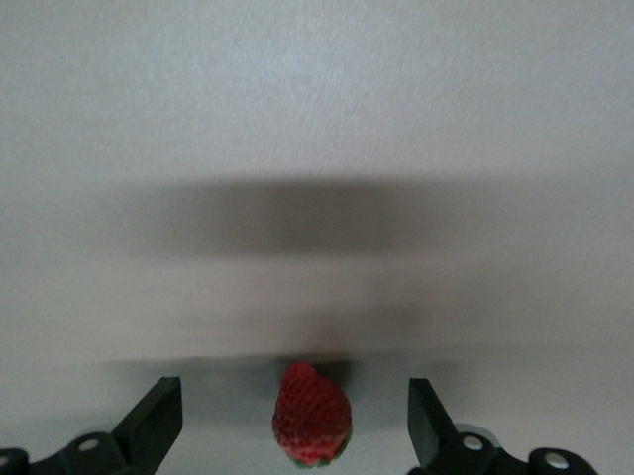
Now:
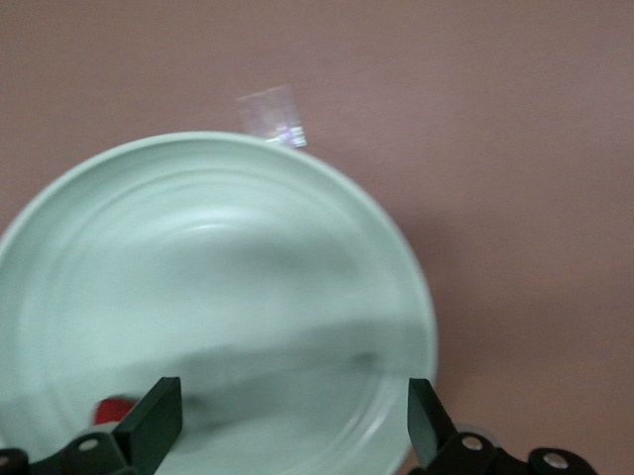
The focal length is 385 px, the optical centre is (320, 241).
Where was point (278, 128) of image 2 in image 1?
out of view
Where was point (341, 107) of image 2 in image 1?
out of view
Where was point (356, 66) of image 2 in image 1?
out of view
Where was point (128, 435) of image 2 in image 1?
on the gripper
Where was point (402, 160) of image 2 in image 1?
out of view
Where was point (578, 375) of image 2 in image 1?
[128, 226]
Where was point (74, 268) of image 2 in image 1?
out of view
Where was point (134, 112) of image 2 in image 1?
out of view
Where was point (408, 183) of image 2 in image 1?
out of view
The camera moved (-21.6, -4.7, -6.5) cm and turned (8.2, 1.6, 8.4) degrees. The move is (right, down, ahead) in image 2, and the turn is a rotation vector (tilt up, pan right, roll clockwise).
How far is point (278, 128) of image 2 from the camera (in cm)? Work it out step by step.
Match in image 1: out of view, so can't triangulate
Depth ≈ 18.6 cm
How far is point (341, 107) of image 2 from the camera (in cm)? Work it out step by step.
Match in image 1: out of view, so can't triangulate
Depth ≈ 18.7 cm
